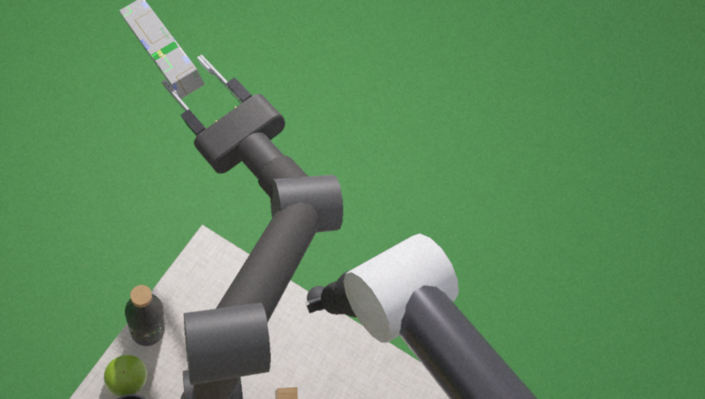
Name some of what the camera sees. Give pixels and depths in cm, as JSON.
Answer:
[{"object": "box", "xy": [162, 48], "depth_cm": 100.3}]

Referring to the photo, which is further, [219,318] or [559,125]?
[559,125]

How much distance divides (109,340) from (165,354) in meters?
0.946

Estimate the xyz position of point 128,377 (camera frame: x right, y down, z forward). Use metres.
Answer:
(-0.371, 0.295, 1.088)

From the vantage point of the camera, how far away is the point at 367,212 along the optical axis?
240.0cm

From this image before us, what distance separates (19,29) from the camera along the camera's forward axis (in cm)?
236.7

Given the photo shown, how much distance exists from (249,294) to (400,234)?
171.3 centimetres

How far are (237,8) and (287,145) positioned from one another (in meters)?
0.638

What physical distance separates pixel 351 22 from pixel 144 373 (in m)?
1.962

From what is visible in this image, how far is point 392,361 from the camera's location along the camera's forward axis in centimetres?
127.0

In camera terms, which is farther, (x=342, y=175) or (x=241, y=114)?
(x=342, y=175)

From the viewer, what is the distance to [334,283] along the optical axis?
3.058ft

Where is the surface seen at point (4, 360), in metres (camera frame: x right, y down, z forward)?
(-1.020, 0.471, 1.925)

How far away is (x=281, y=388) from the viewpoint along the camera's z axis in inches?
45.87

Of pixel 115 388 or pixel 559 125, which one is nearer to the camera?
pixel 115 388

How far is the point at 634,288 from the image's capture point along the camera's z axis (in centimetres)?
254.0

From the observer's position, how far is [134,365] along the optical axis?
1101 mm

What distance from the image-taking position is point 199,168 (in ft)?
7.594
